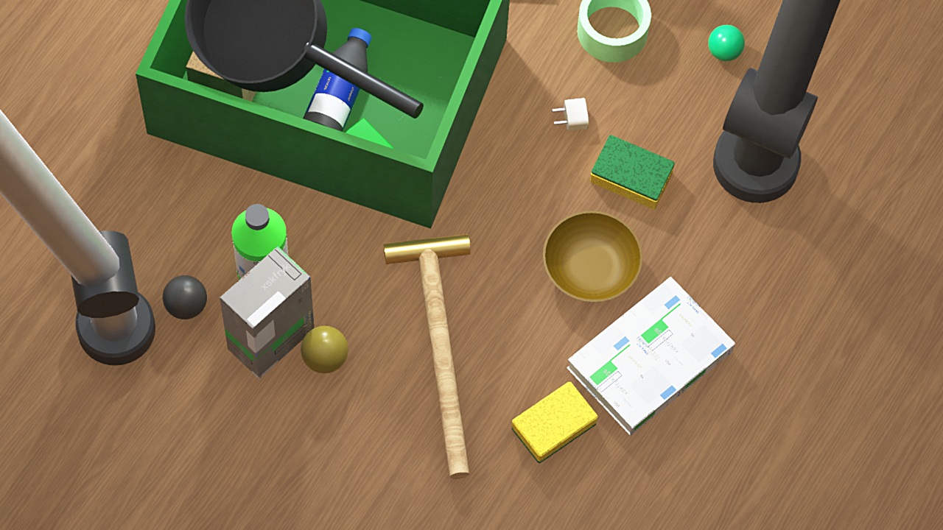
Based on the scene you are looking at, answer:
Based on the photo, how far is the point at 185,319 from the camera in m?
3.402

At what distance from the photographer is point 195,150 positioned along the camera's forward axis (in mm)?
3500

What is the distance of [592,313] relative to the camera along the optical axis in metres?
3.420

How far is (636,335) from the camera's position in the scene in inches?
132.96

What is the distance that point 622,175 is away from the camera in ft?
11.367

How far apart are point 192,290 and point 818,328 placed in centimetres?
80.5

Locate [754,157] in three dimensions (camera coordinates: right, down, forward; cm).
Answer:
(36.6, -13.9, 342.2)

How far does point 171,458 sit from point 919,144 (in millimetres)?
1074

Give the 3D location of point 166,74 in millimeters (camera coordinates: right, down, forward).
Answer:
(-386, -241, 3353)

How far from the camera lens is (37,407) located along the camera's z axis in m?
3.349

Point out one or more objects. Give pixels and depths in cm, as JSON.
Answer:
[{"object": "book", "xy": [650, 355], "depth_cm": 336.6}, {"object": "bowl", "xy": [592, 256], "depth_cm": 344.9}]

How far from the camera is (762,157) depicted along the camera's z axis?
134.46 inches

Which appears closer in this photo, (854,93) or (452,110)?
(452,110)

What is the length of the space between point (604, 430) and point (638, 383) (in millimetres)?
74

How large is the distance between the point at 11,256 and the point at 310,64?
18.20 inches

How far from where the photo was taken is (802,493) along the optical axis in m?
3.329
